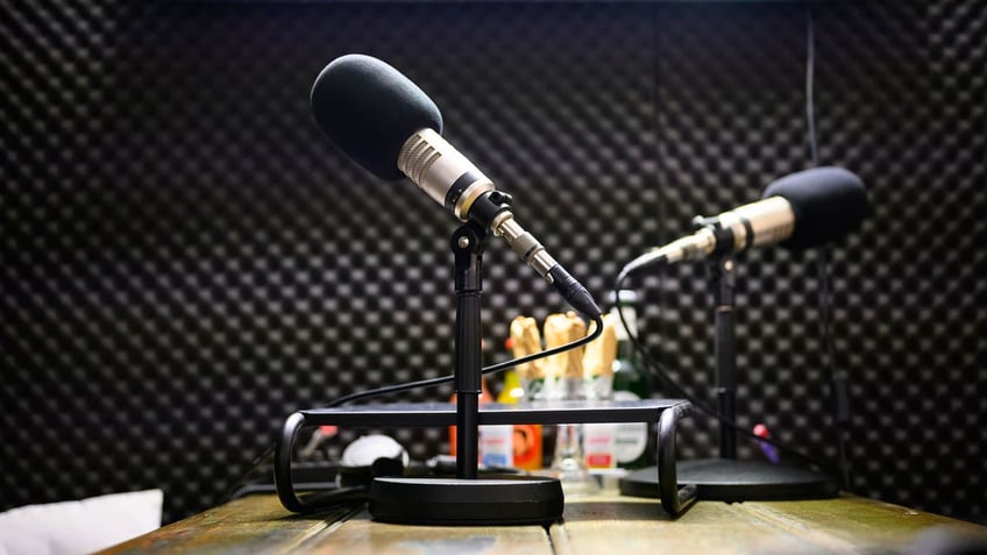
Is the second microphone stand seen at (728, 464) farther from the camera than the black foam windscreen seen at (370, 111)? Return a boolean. True
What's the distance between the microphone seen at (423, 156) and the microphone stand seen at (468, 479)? 0.26 m
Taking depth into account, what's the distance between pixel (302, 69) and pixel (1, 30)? 0.38 m
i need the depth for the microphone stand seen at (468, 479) 1.10 m
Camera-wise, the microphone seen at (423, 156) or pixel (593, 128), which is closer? The microphone seen at (423, 156)
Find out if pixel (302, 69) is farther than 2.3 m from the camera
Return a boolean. False
